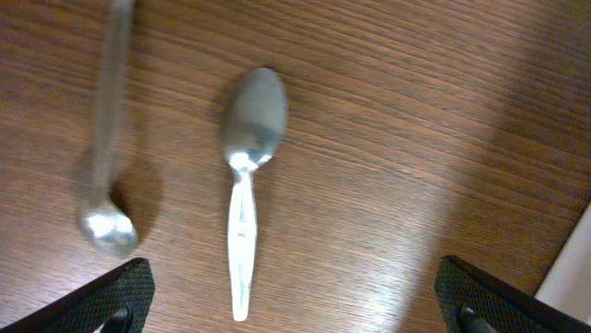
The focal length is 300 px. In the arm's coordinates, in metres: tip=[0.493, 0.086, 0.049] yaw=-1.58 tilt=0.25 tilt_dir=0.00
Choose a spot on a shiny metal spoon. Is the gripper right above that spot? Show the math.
Shiny metal spoon: at (105, 225)
Spot straight below the gripper: (294, 211)
Offset right in the picture ≈ -0.086 m
Offset up in the picture ≈ -0.002 m
Picture right, in the arm's axes = (cos(yaw), sin(yaw)) = (cos(-1.58), sin(-1.58)) = (-0.009, -1.000)
Picture up, in the arm's axes = (-sin(yaw), cos(yaw)) = (1.000, -0.009)
Move = offset right × picture right + offset up × picture up = -0.086 × (-0.009, -1.000) + (-0.002) × (1.000, -0.009) = (-0.001, 0.086) m
Target = tip + move = (0.493, 0.086) + (-0.001, 0.086) = (0.492, 0.172) m
Length of the move = √((-0.001)² + 0.086²) = 0.086 m
Lined up (within 0.02 m)? 0.086 ≥ 0.02, so no
